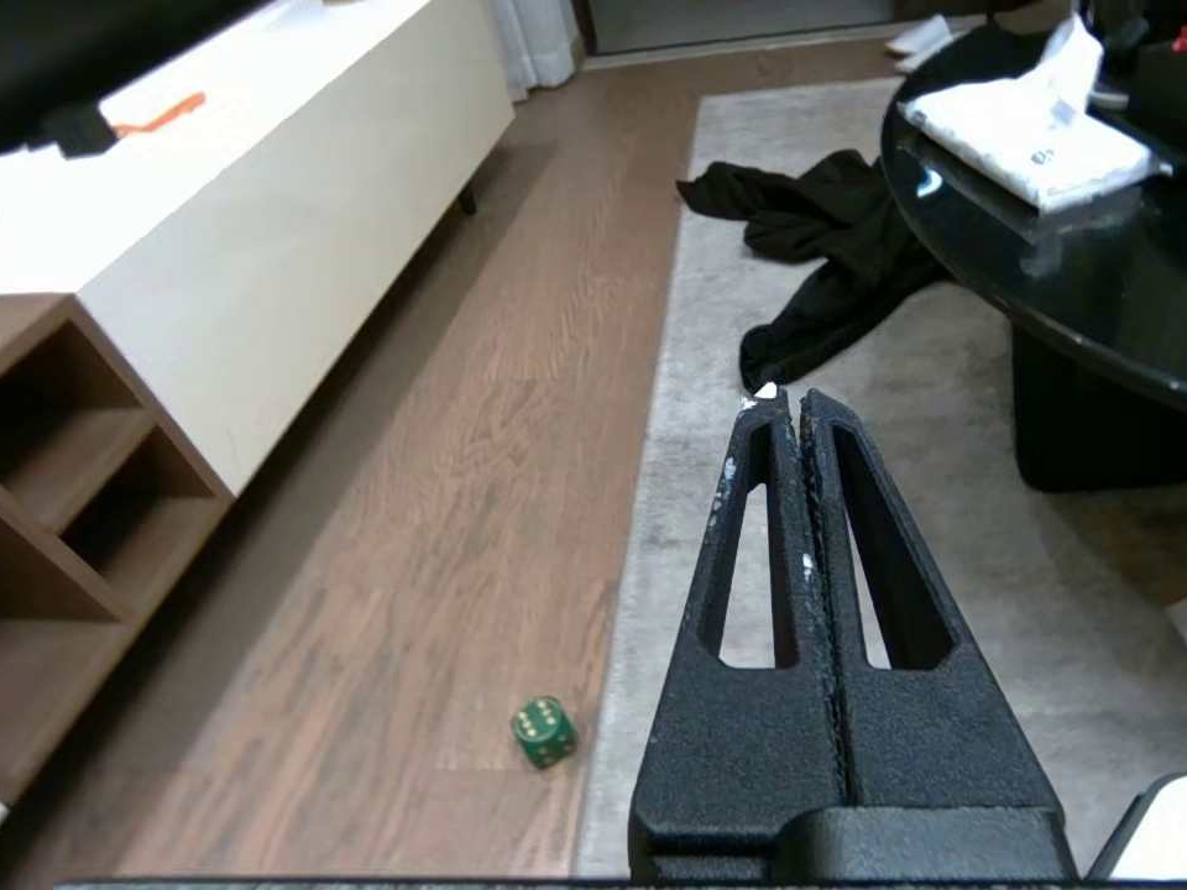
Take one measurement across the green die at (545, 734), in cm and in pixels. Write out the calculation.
True span: about 6.4 cm
Edge pixels: (527, 702), (560, 760)
Span in the image = sqrt((560 - 527)^2 + (760 - 702)^2) = 67 px
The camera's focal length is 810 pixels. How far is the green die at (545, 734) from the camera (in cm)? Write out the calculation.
Depth = focal length * true span / span in the image = 810 * 6.4 / 67 = 77.4 cm
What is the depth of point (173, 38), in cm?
143.1
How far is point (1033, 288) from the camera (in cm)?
54.2
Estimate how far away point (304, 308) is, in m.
1.09
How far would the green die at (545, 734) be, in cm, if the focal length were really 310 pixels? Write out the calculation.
Depth = focal length * true span / span in the image = 310 * 6.4 / 67 = 29.6 cm
